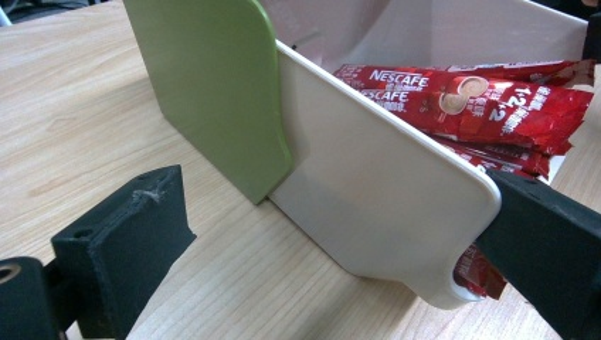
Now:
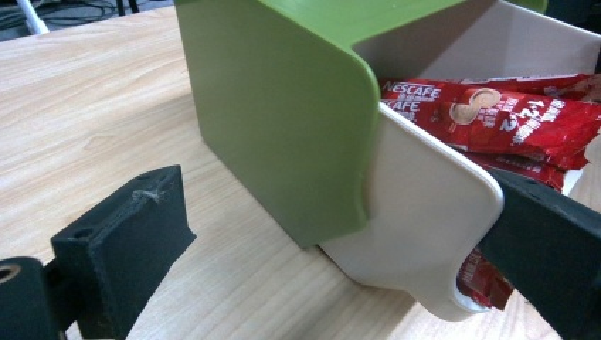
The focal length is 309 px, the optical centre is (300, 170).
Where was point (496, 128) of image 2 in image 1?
moved
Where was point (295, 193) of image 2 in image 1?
[238, 148]
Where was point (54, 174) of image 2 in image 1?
[18, 154]
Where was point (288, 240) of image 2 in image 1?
[243, 199]
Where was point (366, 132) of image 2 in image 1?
[270, 68]
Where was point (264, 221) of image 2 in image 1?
[221, 184]
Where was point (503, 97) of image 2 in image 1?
moved
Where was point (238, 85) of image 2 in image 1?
[177, 50]
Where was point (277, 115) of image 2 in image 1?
[209, 72]
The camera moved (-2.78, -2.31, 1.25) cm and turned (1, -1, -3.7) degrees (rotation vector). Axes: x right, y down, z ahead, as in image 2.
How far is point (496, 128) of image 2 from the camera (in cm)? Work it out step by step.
Match in image 1: it moved, so can't triangulate
Depth by eye ≈ 12.0 cm
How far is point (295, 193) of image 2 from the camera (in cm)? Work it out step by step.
Match in image 1: (238, 148)
Lens distortion: small
Without the rotation = (238, 148) rotated by (-1, 1, 3.7) degrees = (245, 150)
Shift in x = 245 − 295 = -50 px
Pixels from centre = 245 − 300 = -55 px
Depth = (focal length × move right − pixels from centre × move ahead) ÷ shift = (309 × (-2.78) − (-55) × 1.25) ÷ (-50) = (-859.02 − (-68.75)) ÷ (-50) = -790.27 ÷ (-50) = 15.8 cm
